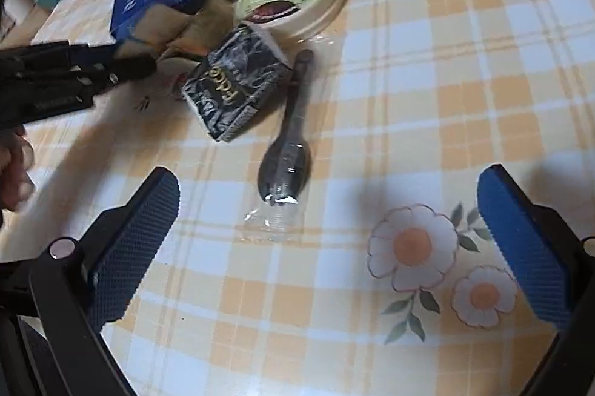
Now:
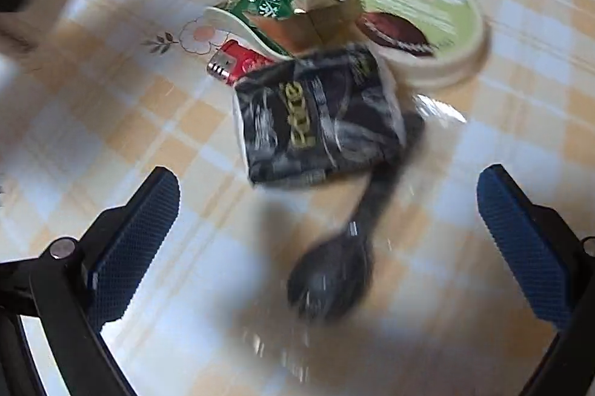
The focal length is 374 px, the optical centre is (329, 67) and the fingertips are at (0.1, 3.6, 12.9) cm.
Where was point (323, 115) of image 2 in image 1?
[236, 75]
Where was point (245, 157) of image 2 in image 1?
[205, 125]
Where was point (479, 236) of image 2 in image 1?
[380, 97]
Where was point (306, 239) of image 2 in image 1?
[260, 156]
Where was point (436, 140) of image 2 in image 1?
[325, 57]
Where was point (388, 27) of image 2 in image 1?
[267, 11]
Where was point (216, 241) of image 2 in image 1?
[208, 188]
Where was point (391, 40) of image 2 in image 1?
[270, 17]
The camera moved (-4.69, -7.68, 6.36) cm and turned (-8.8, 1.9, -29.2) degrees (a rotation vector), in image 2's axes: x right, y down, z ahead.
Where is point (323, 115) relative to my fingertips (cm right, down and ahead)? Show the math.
Same point in image 1: (236, 75)
Lens distortion: small
With the camera's turn undone = (236, 75) rotated by (8.8, -1.9, 29.2) degrees = (244, -32)
Parallax in y = -32 - 115 = -147 px
Pixels from centre = -32 - 67 = -99 px
Depth = (focal length * move down - pixels from centre * move ahead) / parallax = (374 * (-7.68) - (-99) * 6.36) / (-147) = (-2872.32 - (-629.64)) / (-147) = -2242.68 / (-147) = 15.3 cm
Right of the camera = (x - centre x) * depth / focal length = (323 - 329) * 15.3 / 374 = -0.2 cm
Down from the camera = (y - centre y) * depth / focal length = (115 - 67) * 15.3 / 374 = 2.0 cm
Offset = (right, down, depth) - fingertips = (-0.2, 2.0, 15.3) - (0.1, 3.6, 12.9) = (-0.3, -1.6, 2.4) cm
Between the fingers? no
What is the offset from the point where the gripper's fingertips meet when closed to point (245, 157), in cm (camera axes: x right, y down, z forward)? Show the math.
Same point in image 1: (205, 125)
Lens distortion: small
With the camera's turn undone = (205, 125) rotated by (8.8, -1.9, 29.2) degrees = (193, -2)
Parallax in y = -2 - 157 = -159 px
Pixels from centre = -2 - 67 = -69 px
Depth = (focal length * move down - pixels from centre * move ahead) / parallax = (374 * (-7.68) - (-69) * 6.36) / (-159) = (-2872.32 - (-438.84)) / (-159) = -2433.48 / (-159) = 15.3 cm
Right of the camera ≈ -3.6 cm
Down from the camera ≈ 3.8 cm
Offset = (right, down, depth) - fingertips = (-3.6, 3.8, 15.3) - (0.1, 3.6, 12.9) = (-3.7, 0.2, 2.4) cm
Between the fingers? no
